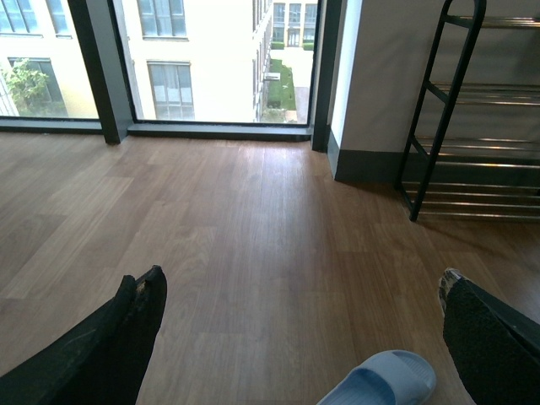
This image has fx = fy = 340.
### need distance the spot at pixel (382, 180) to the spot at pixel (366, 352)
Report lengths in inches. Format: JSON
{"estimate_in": 27.0}

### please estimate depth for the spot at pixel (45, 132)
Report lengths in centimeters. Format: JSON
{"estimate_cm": 149.6}

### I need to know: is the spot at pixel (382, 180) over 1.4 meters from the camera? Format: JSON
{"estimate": false}

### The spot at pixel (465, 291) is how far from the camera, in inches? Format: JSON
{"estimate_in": 3.4}

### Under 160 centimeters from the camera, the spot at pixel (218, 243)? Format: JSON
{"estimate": true}

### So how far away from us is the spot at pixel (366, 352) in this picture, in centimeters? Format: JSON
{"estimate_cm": 58.8}

